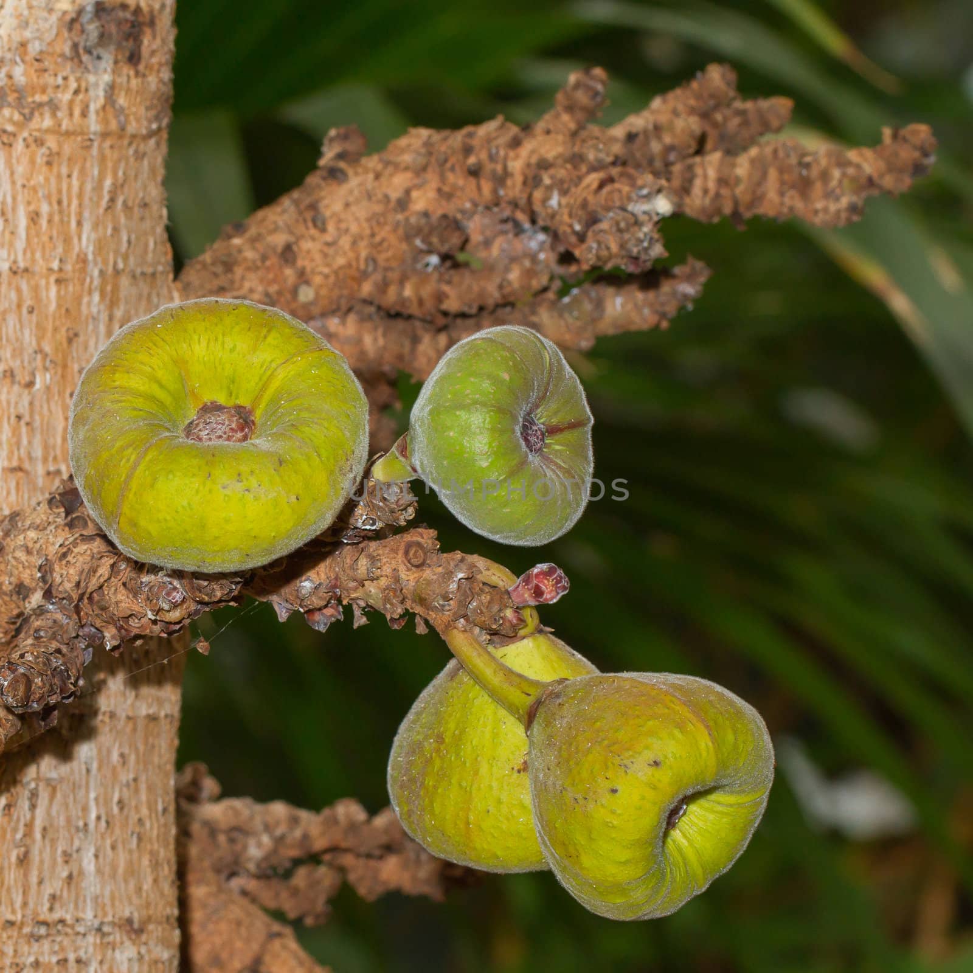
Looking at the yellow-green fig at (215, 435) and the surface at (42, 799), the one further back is the surface at (42, 799).
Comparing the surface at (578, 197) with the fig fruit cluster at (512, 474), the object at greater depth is the surface at (578, 197).
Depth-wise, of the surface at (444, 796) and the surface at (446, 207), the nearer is the surface at (444, 796).
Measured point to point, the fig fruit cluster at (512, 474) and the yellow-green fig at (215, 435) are 1.6 inches apart.
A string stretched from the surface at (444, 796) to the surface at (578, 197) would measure 3.9 inches.
